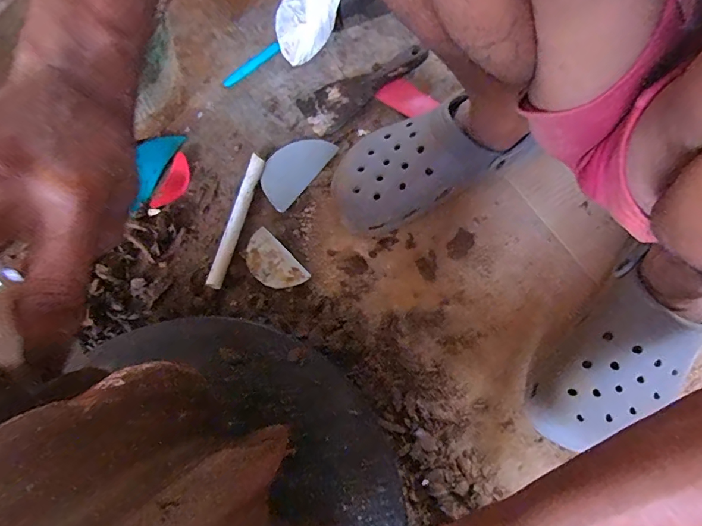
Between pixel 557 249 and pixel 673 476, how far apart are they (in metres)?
0.299

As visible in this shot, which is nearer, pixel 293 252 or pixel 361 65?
pixel 293 252

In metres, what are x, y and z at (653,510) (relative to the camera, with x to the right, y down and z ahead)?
(0.175, 0.143, 0.250)

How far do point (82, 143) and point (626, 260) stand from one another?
47.2 cm

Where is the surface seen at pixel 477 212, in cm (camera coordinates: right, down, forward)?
(15.2, -6.0, 52.1)

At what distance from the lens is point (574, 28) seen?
22.9cm

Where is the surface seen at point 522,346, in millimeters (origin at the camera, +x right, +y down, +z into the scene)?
(184, 89, 464)

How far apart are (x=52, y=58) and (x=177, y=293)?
0.299 m

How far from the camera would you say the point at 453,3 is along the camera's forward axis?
20.8 centimetres

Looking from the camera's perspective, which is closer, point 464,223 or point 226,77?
point 464,223

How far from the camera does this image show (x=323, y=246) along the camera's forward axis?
1.652ft

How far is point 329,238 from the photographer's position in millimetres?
506

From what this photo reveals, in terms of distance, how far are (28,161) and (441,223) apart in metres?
0.413

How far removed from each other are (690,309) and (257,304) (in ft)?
1.387

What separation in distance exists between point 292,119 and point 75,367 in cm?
37.6

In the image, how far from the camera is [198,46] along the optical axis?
616 millimetres

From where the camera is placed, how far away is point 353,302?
0.480 meters

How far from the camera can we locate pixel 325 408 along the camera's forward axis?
1.420ft

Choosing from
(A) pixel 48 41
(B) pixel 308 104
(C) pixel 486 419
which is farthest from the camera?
(B) pixel 308 104

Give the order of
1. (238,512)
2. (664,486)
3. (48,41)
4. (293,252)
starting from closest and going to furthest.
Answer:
(48,41), (664,486), (238,512), (293,252)

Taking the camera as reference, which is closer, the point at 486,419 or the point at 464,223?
the point at 486,419

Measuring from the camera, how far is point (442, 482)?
417 millimetres

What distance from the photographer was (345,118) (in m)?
0.561
